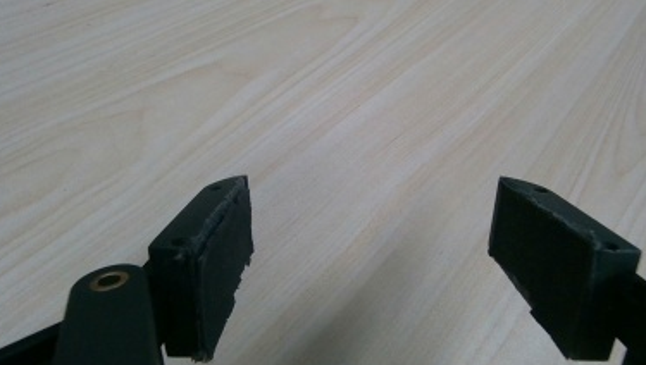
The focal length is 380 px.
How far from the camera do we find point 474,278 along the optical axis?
14.9cm

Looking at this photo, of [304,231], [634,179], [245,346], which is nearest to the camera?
[245,346]

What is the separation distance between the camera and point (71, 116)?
167 mm

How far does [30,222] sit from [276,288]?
94 millimetres

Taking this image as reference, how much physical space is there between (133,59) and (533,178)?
20.5 centimetres

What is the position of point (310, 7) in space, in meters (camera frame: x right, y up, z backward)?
(-0.007, 0.106, -0.225)

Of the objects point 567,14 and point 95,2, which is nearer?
point 95,2

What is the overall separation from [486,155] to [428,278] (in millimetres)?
73

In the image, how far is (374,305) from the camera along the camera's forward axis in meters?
0.14

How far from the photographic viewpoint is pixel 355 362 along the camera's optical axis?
129 millimetres

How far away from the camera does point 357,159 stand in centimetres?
17.2

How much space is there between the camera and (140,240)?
0.14 metres

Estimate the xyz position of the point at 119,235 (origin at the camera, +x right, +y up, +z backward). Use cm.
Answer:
(-7.6, -2.0, -14.3)

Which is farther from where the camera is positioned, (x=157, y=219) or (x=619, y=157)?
(x=619, y=157)

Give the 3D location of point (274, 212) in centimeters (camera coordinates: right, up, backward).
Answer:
(-1.9, -1.2, -15.4)

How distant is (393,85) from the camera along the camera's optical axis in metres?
0.20

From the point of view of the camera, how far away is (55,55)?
0.18m

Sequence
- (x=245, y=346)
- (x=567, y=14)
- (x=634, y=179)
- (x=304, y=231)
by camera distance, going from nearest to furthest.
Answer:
(x=245, y=346)
(x=304, y=231)
(x=634, y=179)
(x=567, y=14)

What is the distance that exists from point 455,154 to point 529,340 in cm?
8.6

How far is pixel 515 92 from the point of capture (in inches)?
8.16

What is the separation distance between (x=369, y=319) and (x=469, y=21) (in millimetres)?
200

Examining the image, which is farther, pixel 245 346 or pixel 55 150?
pixel 55 150

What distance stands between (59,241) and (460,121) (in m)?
0.18
